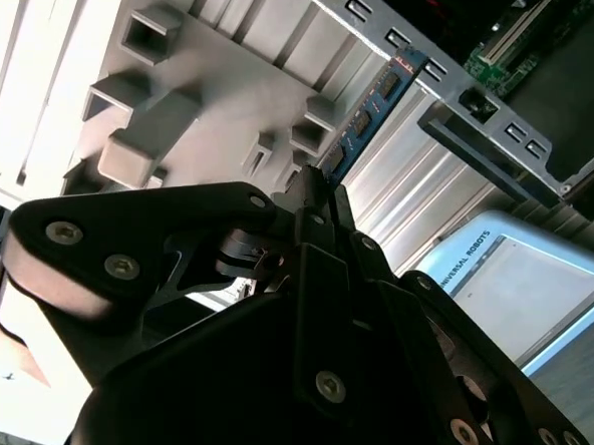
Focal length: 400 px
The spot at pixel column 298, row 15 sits 32 centimetres from the camera.
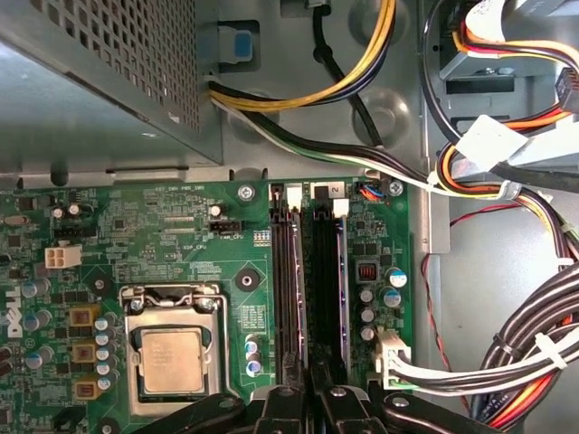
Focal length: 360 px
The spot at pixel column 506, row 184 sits 14 centimetres from the camera.
